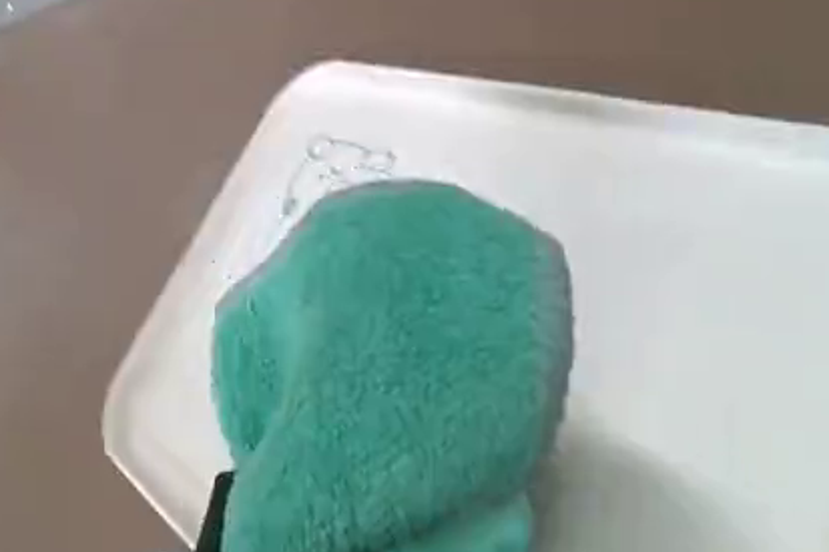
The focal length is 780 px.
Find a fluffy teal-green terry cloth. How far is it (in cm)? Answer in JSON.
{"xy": [394, 352], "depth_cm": 12.0}
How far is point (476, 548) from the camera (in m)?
0.138
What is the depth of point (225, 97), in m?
0.462
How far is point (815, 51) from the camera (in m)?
0.246
